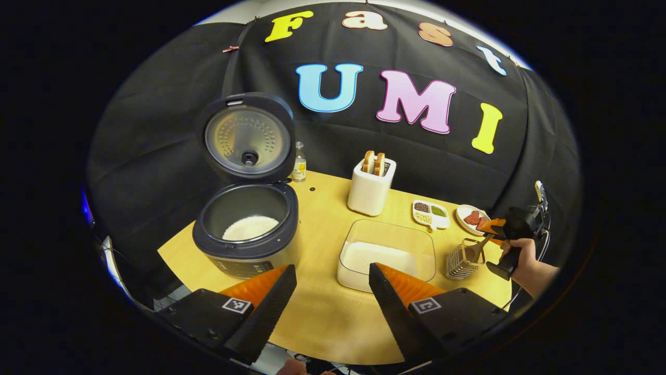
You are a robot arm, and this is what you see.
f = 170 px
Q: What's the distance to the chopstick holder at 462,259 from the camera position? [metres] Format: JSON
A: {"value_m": 0.277}
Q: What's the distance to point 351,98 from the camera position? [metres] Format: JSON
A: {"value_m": 0.628}
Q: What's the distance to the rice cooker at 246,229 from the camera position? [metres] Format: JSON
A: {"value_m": 0.360}
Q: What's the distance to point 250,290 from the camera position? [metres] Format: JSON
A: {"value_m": 0.085}
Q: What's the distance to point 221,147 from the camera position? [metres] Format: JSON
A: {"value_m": 0.314}
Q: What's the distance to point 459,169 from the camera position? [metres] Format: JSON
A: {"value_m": 0.637}
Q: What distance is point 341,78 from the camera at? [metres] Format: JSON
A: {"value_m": 0.584}
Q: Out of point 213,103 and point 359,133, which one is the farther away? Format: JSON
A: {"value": "point 359,133"}
